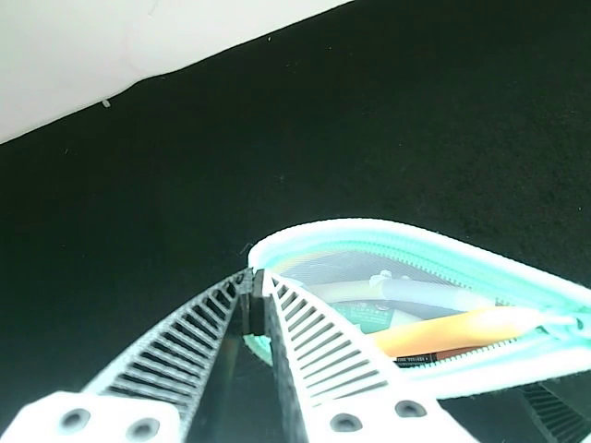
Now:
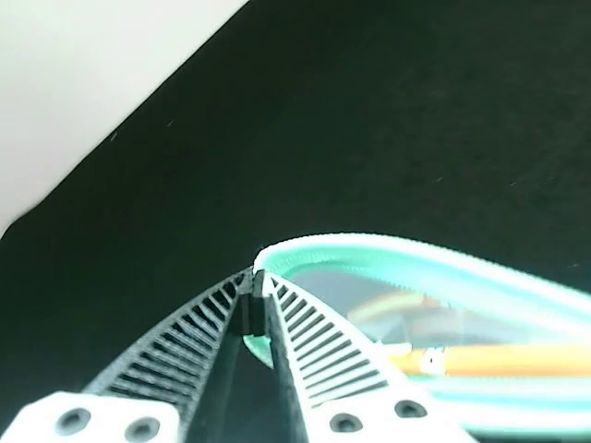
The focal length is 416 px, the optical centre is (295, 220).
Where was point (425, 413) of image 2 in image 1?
on the gripper
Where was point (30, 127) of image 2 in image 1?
out of view
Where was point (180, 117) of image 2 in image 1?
[334, 45]
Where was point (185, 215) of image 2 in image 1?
[302, 141]
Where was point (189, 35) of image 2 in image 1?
out of view
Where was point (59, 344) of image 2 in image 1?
[130, 213]
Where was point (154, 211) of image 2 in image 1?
[273, 125]
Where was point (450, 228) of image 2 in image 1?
[558, 254]
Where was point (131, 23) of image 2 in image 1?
out of view
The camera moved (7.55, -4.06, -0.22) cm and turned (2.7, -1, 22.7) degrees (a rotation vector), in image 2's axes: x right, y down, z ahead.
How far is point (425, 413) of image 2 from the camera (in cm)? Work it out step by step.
Match in image 1: it moves with the camera, so can't triangulate
Depth ≈ 7.6 cm
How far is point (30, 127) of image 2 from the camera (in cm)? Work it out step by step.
Match in image 1: out of view, so can't triangulate
Depth ≈ 34.0 cm
